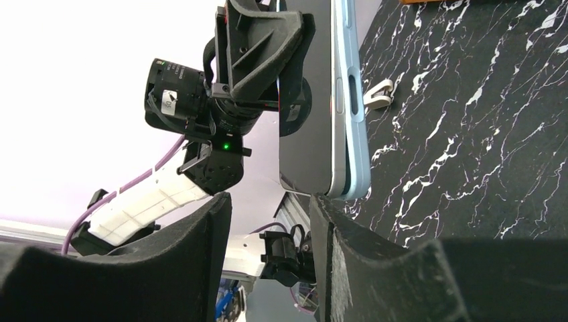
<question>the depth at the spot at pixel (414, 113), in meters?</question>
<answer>Approx. 0.503 m</answer>
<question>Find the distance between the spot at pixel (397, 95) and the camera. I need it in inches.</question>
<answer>Approx. 21.9 in</answer>
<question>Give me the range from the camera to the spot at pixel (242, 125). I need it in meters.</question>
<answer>Approx. 0.316 m</answer>
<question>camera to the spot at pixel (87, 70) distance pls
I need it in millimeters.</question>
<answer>Approx. 611 mm</answer>
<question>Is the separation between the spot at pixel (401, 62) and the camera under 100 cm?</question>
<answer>Yes</answer>
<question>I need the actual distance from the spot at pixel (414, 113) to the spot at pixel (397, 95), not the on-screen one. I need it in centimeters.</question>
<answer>Approx. 7.0 cm</answer>
